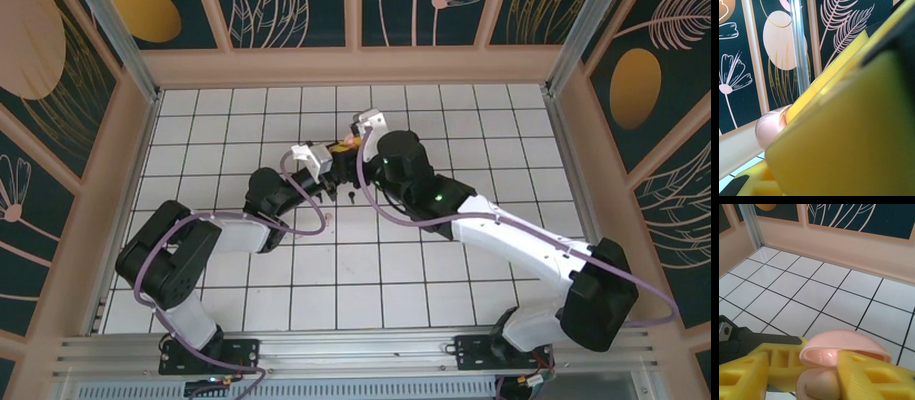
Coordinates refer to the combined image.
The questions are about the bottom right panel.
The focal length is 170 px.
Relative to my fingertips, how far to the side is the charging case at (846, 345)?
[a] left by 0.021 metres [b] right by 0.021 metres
b
